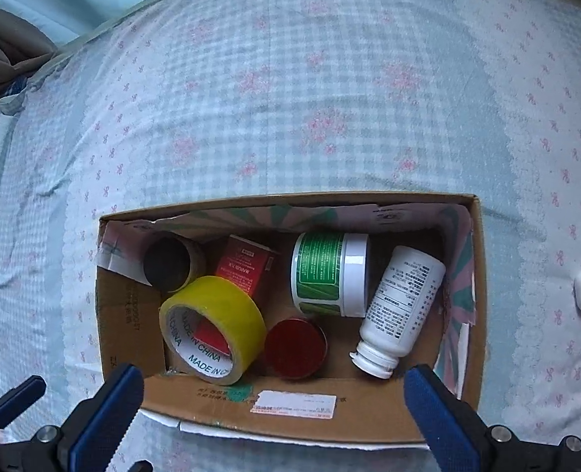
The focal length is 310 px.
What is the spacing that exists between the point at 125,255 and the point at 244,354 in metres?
0.155

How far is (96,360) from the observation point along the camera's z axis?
34.7cm

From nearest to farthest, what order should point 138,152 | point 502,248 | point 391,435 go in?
point 391,435 < point 502,248 < point 138,152

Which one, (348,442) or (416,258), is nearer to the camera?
(348,442)

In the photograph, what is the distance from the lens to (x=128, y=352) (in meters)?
0.262

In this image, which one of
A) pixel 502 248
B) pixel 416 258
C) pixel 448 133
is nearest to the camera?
pixel 416 258

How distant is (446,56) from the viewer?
0.286m

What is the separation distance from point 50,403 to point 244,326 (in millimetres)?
470

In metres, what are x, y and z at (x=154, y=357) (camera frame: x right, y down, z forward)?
(-0.148, 0.129, 0.292)

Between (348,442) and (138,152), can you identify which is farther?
(138,152)

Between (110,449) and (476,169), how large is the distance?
1.121 feet

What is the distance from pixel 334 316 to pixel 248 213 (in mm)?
125

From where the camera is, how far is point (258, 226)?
0.901ft

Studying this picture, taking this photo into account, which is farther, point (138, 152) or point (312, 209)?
point (138, 152)

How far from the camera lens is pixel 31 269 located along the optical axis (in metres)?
0.421

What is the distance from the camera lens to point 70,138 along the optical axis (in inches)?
17.04

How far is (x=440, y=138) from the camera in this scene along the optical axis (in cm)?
27.8

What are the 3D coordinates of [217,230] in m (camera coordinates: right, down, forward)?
(-0.068, -0.006, 0.283)

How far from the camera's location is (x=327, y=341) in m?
0.279

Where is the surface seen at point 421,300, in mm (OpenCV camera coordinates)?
(103, 48, 222)

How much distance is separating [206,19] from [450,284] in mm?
485

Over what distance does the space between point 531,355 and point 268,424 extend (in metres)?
0.268

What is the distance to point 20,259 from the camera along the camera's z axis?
0.441 m
